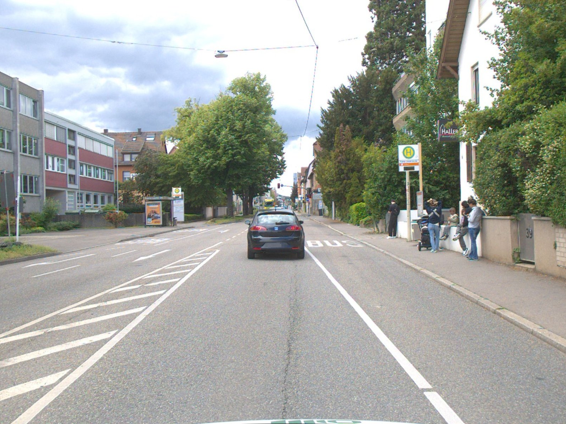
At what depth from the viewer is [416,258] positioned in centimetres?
1555

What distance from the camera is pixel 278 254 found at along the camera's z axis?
17270 mm

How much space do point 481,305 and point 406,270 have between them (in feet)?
15.2

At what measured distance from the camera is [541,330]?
6.65 m

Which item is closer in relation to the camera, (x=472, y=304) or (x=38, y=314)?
(x=38, y=314)

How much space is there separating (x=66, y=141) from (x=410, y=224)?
155 ft

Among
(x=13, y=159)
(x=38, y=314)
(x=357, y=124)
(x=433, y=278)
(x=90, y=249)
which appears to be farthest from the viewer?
(x=357, y=124)

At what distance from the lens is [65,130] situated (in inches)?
2354

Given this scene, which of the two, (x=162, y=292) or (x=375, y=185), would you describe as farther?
(x=375, y=185)

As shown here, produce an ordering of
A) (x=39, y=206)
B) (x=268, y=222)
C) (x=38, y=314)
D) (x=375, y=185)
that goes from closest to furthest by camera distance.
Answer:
(x=38, y=314) < (x=268, y=222) < (x=375, y=185) < (x=39, y=206)

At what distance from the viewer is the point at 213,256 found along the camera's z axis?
16.9 meters

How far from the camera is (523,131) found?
448 inches

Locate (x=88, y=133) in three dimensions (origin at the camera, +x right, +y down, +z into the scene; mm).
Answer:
(-22556, -8687, 66388)

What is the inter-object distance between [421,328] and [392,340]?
734 mm

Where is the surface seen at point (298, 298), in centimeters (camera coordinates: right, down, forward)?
(24, 133, 927)

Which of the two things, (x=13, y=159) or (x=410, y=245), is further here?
(x=13, y=159)

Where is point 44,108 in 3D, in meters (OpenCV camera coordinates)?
(-21.59, -8.96, 51.73)

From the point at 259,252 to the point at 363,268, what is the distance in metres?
5.09

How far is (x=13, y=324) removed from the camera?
735cm

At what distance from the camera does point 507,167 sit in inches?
497

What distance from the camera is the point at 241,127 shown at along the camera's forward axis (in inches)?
2635

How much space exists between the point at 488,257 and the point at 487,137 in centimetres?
288

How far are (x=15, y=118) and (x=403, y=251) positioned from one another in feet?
129
